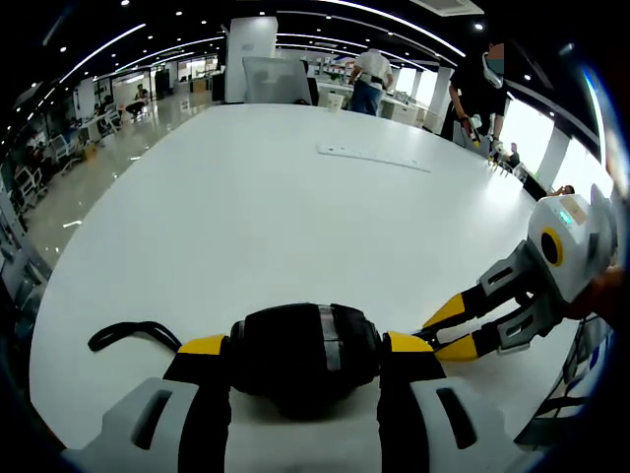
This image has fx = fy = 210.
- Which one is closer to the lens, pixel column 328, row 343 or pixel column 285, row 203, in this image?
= pixel column 328, row 343
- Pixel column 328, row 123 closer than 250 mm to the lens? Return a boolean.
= false
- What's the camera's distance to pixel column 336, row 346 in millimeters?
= 79
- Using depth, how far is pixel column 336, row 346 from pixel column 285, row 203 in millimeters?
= 230
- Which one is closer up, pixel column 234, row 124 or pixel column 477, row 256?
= pixel column 477, row 256
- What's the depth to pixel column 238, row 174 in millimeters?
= 325
